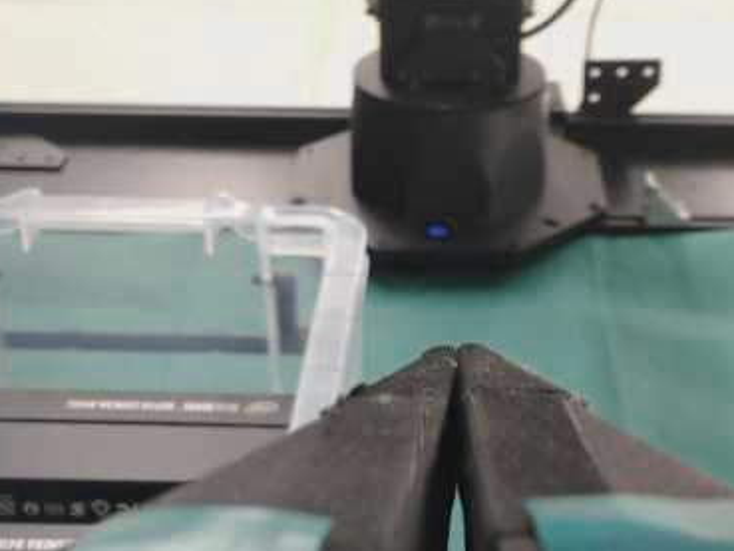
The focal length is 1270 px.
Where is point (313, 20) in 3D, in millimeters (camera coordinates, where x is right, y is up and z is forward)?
(-114, 546, 2756)

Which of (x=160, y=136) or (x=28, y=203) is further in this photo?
(x=160, y=136)

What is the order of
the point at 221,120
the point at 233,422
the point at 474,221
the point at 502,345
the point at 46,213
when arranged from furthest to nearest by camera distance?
the point at 221,120 > the point at 474,221 > the point at 502,345 > the point at 46,213 > the point at 233,422

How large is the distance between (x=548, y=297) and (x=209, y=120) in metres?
0.313

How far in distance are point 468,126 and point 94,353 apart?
29.3 cm

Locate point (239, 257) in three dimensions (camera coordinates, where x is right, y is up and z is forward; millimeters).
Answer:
(-49, 7, 496)

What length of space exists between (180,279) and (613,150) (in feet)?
1.502

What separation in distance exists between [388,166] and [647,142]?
231 mm

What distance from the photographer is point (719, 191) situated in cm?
82.8

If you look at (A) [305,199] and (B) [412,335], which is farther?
(A) [305,199]

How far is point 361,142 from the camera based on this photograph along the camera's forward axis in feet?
2.537

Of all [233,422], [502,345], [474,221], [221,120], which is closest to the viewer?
[233,422]

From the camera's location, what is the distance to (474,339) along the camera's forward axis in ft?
2.214

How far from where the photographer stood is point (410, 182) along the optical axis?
75.2 centimetres

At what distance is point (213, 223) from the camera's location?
487 millimetres

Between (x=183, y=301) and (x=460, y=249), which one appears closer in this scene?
(x=183, y=301)

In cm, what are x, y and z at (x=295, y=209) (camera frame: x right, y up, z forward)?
(-2.7, 2.5, 49.2)

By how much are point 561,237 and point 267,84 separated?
1749 mm

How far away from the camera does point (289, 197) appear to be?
83.0 centimetres

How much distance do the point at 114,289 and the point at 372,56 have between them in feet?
1.101

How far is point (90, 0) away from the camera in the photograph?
112.13 inches

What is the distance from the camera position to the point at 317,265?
1.624 feet

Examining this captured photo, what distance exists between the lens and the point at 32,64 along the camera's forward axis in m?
2.524
